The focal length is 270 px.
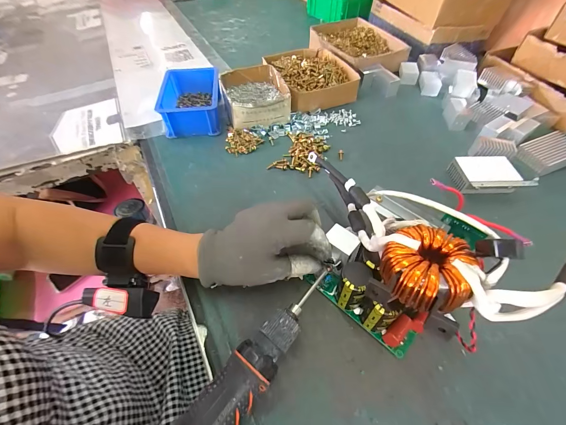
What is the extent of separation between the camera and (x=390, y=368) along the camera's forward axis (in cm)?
25.5

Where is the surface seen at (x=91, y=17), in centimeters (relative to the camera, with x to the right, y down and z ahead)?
(-58.0, -59.0, 83.0)

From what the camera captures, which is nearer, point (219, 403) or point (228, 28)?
point (219, 403)

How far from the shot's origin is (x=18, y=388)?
0.212 m

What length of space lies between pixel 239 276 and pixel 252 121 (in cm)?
29.6

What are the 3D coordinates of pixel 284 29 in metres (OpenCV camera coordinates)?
(0.005, -0.522, 0.783)

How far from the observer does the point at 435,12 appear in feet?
1.908

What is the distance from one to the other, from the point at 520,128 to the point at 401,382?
0.441 m

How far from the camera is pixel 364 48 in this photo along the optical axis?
65.5 centimetres

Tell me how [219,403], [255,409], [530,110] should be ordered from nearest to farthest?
[219,403] → [255,409] → [530,110]

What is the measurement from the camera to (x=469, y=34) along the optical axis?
2.039 ft

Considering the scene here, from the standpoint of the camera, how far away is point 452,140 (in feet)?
1.540

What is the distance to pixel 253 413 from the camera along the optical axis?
23.5 cm

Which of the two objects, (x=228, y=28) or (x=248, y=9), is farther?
(x=248, y=9)

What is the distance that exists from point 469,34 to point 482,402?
732 mm

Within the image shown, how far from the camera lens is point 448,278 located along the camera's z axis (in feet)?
0.670

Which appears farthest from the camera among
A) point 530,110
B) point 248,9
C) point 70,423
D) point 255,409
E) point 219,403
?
point 248,9

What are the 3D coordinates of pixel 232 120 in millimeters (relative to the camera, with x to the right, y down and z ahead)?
(-87, -157, 469)

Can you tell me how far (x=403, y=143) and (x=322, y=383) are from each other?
38.2 centimetres

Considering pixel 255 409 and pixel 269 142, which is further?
pixel 269 142

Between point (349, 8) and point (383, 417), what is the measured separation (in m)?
0.929

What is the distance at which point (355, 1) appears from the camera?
0.764 meters

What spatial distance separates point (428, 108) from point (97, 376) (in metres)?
0.671
